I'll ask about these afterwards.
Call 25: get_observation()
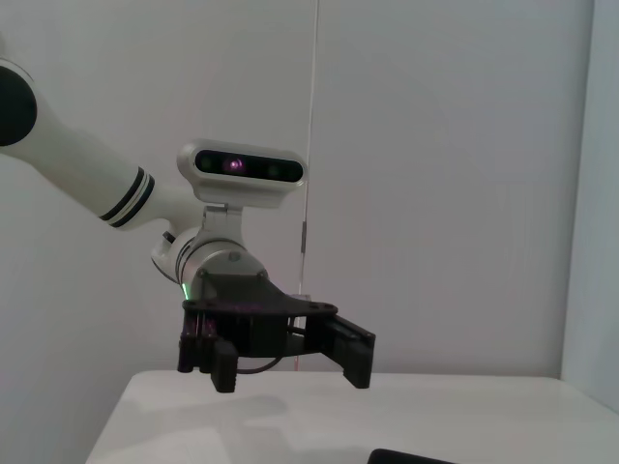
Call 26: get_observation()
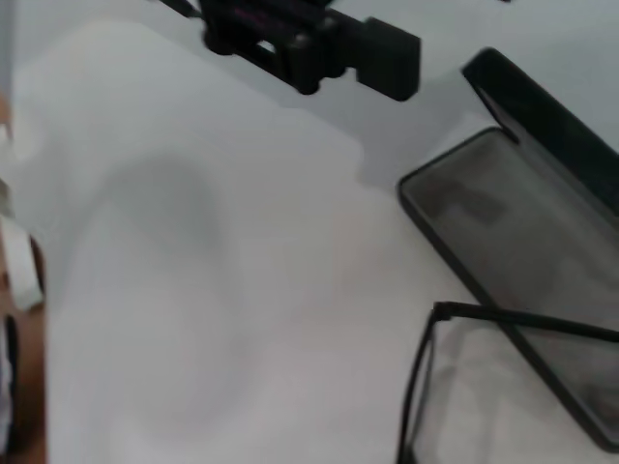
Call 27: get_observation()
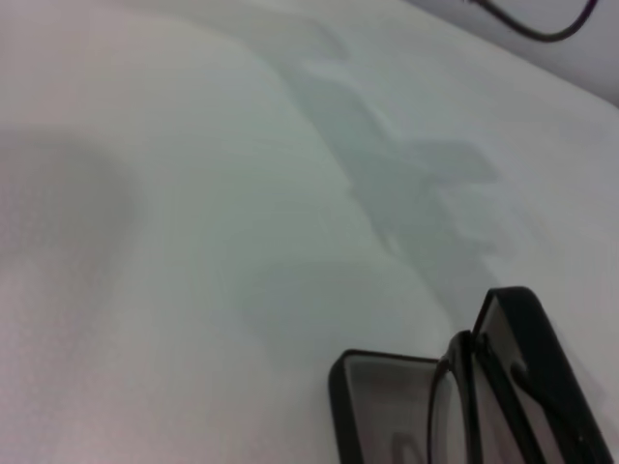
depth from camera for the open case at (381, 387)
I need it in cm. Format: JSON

{"result_cm": 24.3}

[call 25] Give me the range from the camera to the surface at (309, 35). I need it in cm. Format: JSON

{"result_cm": 70.0}

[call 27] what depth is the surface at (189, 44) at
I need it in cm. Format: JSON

{"result_cm": 37.3}

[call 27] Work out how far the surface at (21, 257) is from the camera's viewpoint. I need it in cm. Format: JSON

{"result_cm": 22.4}

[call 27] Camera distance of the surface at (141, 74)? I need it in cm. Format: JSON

{"result_cm": 33.1}

